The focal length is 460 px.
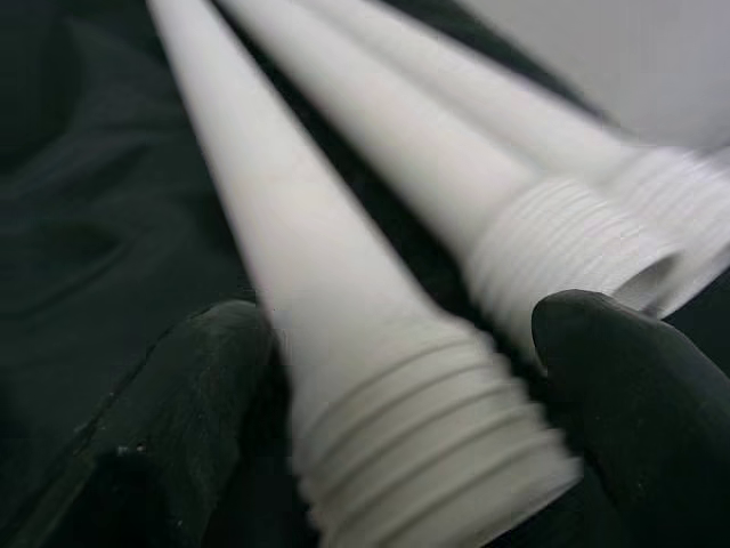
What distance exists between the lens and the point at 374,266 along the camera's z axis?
0.355 ft

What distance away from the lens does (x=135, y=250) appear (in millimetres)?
146

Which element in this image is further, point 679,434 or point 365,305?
point 365,305

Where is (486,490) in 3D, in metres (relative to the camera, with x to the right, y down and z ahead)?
(0.019, 0.035, 0.073)

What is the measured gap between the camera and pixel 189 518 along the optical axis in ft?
0.213

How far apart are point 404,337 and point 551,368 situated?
0.094 feet

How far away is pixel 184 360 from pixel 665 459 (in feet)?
0.229

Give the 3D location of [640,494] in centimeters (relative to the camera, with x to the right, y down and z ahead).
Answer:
(3.8, 3.2, 6.4)

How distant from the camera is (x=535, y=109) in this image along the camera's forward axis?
15.6 centimetres

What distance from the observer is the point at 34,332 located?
12.2cm

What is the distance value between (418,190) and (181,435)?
0.327ft

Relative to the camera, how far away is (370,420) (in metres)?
0.079

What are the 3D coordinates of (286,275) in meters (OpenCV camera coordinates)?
(-0.018, 0.002, 0.108)

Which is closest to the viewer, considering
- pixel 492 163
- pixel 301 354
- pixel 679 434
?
pixel 679 434

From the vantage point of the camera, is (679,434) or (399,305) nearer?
(679,434)

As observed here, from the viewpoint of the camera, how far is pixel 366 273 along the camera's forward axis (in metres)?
0.106

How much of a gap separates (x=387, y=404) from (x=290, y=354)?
0.083 ft

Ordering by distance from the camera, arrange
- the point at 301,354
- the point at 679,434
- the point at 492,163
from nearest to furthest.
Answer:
the point at 679,434 → the point at 301,354 → the point at 492,163

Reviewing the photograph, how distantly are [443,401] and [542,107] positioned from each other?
118 millimetres

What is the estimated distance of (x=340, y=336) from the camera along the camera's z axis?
9.2 cm

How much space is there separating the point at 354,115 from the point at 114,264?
0.096 metres

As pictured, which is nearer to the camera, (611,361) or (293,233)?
(611,361)

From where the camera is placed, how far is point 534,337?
93mm
